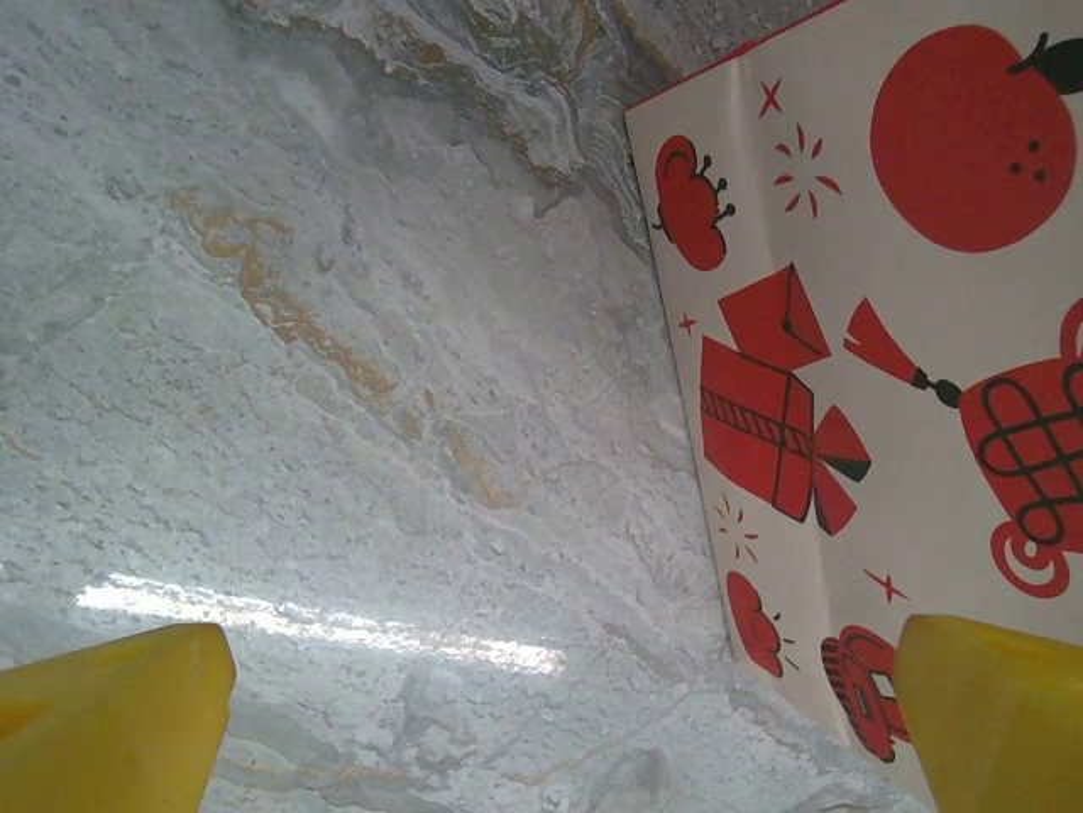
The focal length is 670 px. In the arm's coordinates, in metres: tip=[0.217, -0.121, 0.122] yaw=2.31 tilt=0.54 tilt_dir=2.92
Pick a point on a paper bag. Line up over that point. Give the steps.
Paper bag: pixel (863, 185)
Spot straight below the gripper: (389, 480)
Error right in the picture ~ 0.084 m
Error up in the picture ~ 0.074 m
Picture right, in the arm's axes = (cos(yaw), sin(yaw)) = (cos(2.31), sin(2.31)) = (-0.674, 0.739)
Picture up, in the arm's axes = (-sin(yaw), cos(yaw)) = (-0.739, -0.674)
Move = error right * picture right + error up * picture up = 0.084 * (-0.674, 0.739) + 0.074 * (-0.739, -0.674) = (-0.111, 0.012) m
Goal = tip + move = (0.217, -0.121) + (-0.111, 0.012) = (0.106, -0.109) m
Length of the move = sqrt((-0.111)**2 + 0.012**2) = 0.112 m
Lined up to begin with (within 0.02 m)? 0.112 >= 0.02, so no
